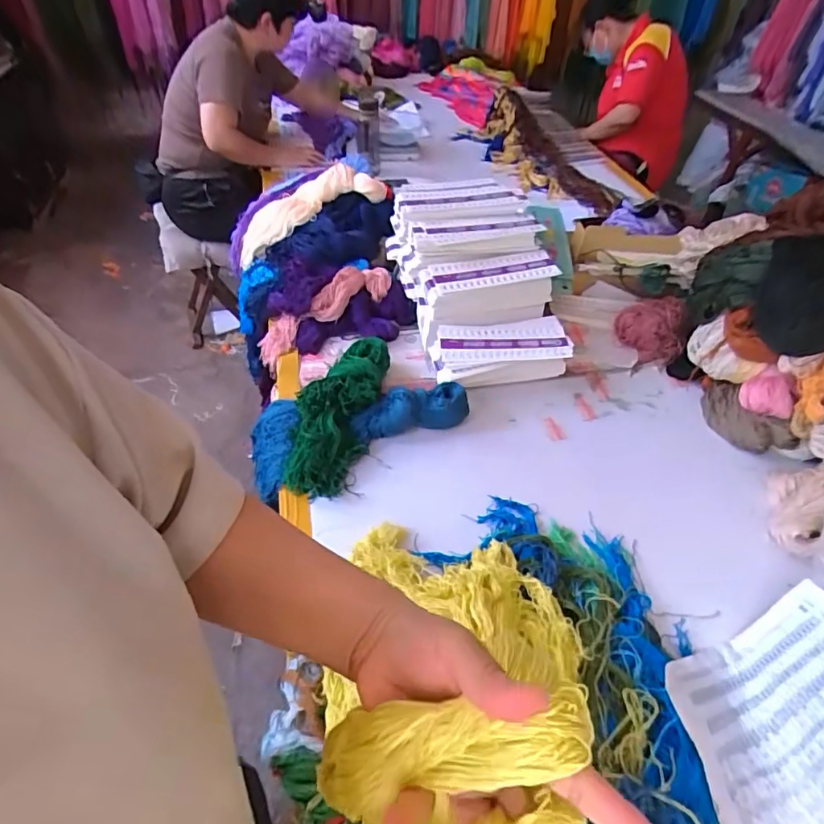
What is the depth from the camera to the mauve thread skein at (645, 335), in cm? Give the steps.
Edge pixels: (613, 331), (685, 331)
Actual size across the view ~ 15.2 cm
Size in the image = 685 - 613 = 72 px
Focal length ~ 510 px
Distance from the camera = focal length * actual size / size in the image = 510 * 15.2 / 72 = 107.7 cm
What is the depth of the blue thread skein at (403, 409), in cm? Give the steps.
Edge pixels: (351, 422), (468, 400)
Actual size across the view ~ 21.0 cm
Size in the image = sqrt((468 - 351)**2 + (422 - 400)**2) = 119 px
Distance from the camera = focal length * actual size / size in the image = 510 * 21.0 / 119 = 90.0 cm
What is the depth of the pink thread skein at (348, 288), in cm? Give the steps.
Edge pixels: (305, 317), (391, 278)
Actual size across the view ~ 20.1 cm
Size in the image = sqrt((391 - 305)**2 + (317 - 278)**2) = 94 px
Distance from the camera = focal length * actual size / size in the image = 510 * 20.1 / 94 = 109.1 cm
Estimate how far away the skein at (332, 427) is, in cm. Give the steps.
Edge pixels: (357, 340), (311, 498)
Actual size across the view ~ 28.6 cm
Size in the image = sqrt((357 - 311)**2 + (498 - 340)**2) = 165 px
Distance from the camera = focal length * actual size / size in the image = 510 * 28.6 / 165 = 88.4 cm
